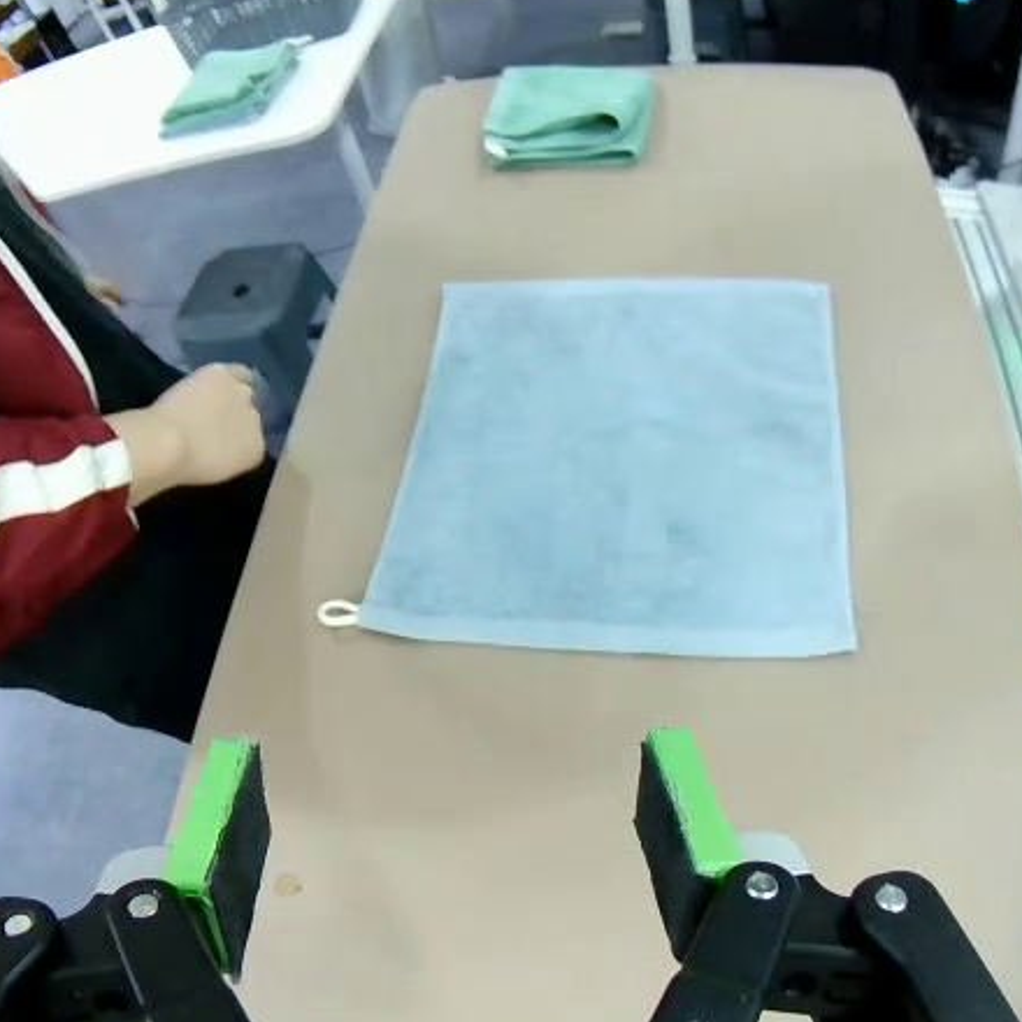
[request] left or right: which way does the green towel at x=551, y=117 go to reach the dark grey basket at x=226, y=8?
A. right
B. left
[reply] B
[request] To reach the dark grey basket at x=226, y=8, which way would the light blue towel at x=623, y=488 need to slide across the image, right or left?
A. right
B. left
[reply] B
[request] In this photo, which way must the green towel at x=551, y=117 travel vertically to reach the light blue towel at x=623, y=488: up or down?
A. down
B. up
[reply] A
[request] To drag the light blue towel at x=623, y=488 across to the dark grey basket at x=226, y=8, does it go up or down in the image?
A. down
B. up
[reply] B
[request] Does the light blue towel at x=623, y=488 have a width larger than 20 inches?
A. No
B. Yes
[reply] A
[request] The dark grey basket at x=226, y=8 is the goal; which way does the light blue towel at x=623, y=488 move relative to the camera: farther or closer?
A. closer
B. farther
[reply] B
